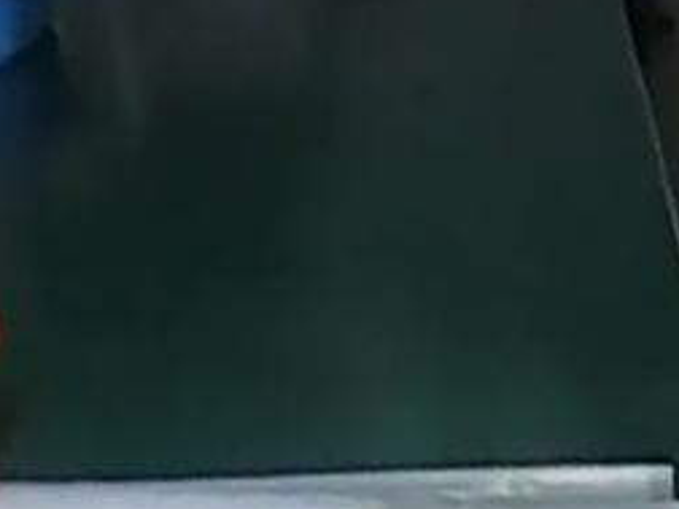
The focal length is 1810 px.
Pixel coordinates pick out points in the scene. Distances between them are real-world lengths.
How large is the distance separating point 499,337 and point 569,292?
0.116 metres

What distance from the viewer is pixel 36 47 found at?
1498 millimetres

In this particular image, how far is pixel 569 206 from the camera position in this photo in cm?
113.7

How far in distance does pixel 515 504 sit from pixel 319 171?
0.595 m

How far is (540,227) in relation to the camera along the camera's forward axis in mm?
1184

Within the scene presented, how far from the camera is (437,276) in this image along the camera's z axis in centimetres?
133.3

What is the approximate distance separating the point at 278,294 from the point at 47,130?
28.3 cm

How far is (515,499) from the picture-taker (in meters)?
0.688

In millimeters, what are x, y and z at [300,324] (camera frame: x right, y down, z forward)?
(-31, 55, 1420)

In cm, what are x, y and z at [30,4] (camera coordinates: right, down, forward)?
(-24.9, -20.2, 146.2)

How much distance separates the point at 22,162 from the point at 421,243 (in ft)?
1.315

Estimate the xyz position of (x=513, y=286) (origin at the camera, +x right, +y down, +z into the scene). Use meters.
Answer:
(0.123, 0.023, 1.285)

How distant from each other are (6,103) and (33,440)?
0.299m

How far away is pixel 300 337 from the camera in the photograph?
4.692 feet

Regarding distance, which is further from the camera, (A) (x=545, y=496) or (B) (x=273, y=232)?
(B) (x=273, y=232)

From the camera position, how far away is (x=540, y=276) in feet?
4.122

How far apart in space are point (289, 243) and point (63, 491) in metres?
0.670

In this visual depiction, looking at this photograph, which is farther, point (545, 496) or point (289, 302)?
point (289, 302)

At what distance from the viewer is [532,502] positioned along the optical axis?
68.7cm

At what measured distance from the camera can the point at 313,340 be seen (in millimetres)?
1445
